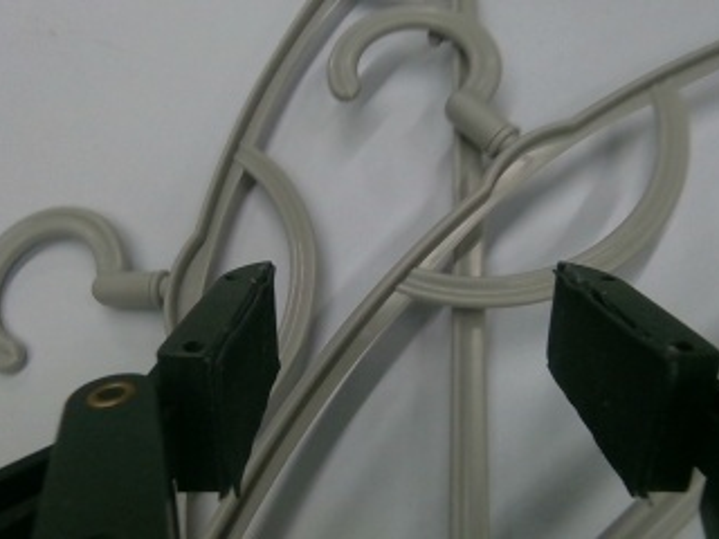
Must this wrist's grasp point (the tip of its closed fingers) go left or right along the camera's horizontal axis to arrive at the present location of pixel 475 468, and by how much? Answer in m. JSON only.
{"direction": "right", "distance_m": 0.023}

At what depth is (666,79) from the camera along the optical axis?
19.1cm

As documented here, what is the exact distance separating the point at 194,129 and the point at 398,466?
0.16 m

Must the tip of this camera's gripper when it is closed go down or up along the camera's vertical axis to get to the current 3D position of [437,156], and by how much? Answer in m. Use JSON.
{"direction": "up", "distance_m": 0.052}

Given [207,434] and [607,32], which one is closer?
[207,434]

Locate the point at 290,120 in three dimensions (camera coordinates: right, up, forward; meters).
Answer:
(-0.029, 0.063, 0.204)

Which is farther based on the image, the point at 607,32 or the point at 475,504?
the point at 607,32

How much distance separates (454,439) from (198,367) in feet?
0.33

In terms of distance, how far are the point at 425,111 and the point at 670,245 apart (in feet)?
0.34

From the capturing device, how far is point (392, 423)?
6.02 inches

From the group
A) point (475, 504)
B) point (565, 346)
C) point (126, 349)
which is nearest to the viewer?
point (565, 346)

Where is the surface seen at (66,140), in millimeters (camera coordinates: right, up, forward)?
(-129, 57, 214)

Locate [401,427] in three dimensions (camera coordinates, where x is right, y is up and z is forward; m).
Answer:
(0.013, -0.050, 0.152)

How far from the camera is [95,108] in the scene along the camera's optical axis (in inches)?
8.62

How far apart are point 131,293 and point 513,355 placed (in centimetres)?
13.2

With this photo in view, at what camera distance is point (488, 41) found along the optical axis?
19.0cm

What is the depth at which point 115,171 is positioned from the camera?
0.669ft

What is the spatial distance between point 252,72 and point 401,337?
0.14 m

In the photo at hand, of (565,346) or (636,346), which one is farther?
(565,346)

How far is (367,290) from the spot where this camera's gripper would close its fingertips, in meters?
0.06

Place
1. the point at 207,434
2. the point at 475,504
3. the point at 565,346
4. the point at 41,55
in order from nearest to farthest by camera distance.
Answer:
the point at 207,434, the point at 565,346, the point at 475,504, the point at 41,55

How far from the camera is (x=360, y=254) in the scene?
6.96 inches

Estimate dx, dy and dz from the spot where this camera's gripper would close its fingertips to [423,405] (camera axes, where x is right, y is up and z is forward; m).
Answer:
(0.009, -0.036, 0.041)

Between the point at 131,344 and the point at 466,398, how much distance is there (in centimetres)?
11.7

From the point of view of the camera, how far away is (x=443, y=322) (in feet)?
0.54

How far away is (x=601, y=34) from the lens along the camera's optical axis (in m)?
0.20

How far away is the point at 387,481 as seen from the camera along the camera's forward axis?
147mm
